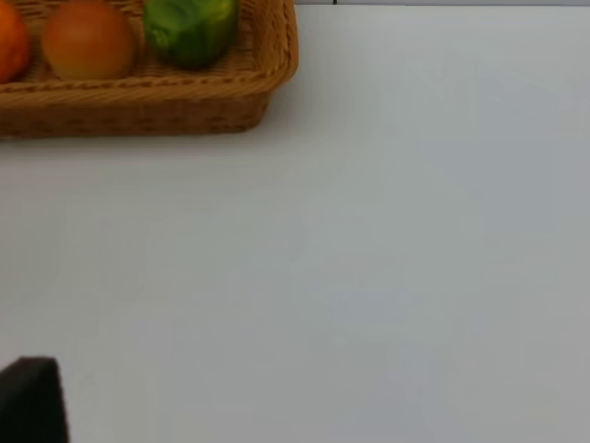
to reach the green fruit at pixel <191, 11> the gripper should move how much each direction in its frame 3.9 inches to the left, 0.1 inches up, 16.9 inches forward
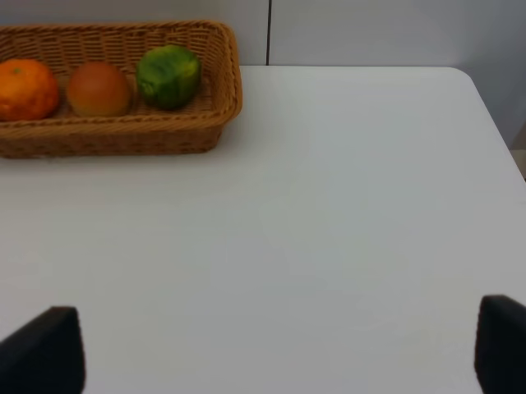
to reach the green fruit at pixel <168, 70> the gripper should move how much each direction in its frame 3.9 inches to the left, 0.1 inches up, 16.9 inches forward
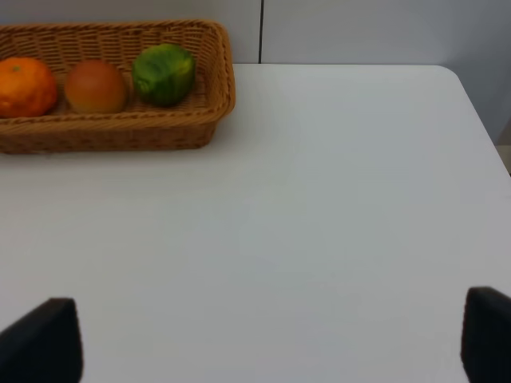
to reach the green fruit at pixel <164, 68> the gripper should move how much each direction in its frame 3.9 inches to the left, 0.1 inches up, 16.9 inches forward
